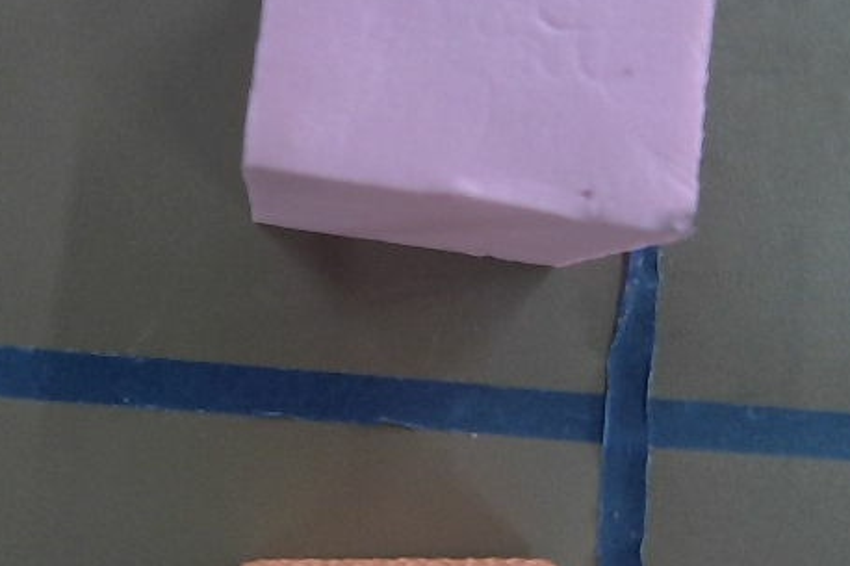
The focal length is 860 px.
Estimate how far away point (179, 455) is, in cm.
16.5
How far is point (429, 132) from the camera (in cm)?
11.5
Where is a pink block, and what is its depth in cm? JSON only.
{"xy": [485, 43], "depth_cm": 11.7}
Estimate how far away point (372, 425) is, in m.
0.168
